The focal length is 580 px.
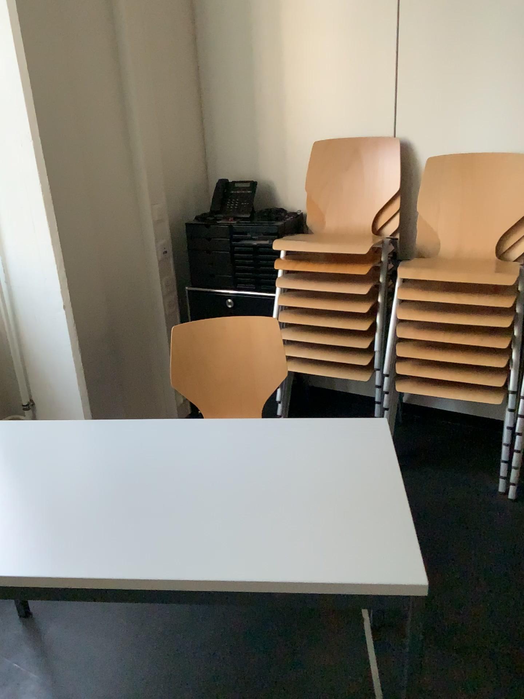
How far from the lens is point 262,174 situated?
9.67 feet

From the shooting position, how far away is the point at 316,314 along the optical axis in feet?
8.34

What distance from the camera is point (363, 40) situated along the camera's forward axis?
2516 mm

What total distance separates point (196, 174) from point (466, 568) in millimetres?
2252

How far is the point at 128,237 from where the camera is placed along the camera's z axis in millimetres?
2697

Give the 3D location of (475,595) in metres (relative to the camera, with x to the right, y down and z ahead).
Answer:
(0.70, 0.83, 1.91)

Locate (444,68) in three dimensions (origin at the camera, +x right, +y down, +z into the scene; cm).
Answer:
(76, -113, 240)

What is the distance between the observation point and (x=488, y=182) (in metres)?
2.38

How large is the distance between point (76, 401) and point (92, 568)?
1.53m

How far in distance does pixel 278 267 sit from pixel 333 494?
1.30 metres

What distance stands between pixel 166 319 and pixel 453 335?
4.72 feet

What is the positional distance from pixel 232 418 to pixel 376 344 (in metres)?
0.71

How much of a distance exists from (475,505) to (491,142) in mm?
1484

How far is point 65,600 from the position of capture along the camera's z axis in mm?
1921

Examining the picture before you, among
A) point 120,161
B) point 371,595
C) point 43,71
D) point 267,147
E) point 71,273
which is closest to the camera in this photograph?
point 371,595

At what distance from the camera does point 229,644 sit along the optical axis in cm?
177

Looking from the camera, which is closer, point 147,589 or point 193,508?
point 147,589

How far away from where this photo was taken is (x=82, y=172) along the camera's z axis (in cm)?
236

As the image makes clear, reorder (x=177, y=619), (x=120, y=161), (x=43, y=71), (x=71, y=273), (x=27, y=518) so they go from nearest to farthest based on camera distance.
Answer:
(x=27, y=518)
(x=177, y=619)
(x=43, y=71)
(x=71, y=273)
(x=120, y=161)

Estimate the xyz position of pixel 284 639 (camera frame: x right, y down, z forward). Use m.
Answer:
(0.07, 0.91, 1.78)

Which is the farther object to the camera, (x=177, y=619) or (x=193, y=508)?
(x=177, y=619)

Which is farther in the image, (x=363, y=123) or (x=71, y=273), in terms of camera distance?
(x=363, y=123)

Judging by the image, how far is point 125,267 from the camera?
272cm
